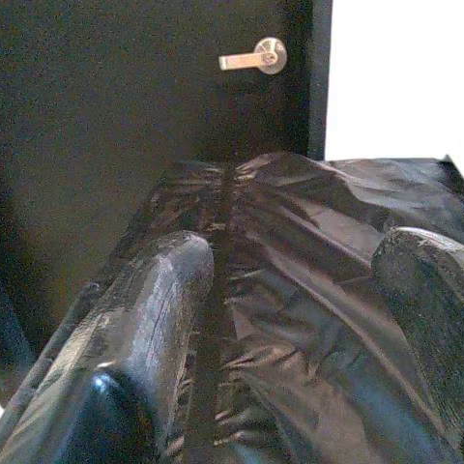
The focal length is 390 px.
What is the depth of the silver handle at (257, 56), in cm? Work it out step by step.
Actual size ≈ 12.8 cm
Edge pixels: (220, 56), (286, 56)
Size in pixels = 286 - 220 = 66 px
Depth = focal length × actual size / size in pixels = 390 × 12.8 / 66 = 75.6 cm
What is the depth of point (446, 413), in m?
0.07
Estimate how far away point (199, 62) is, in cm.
75.7
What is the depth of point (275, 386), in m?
0.23
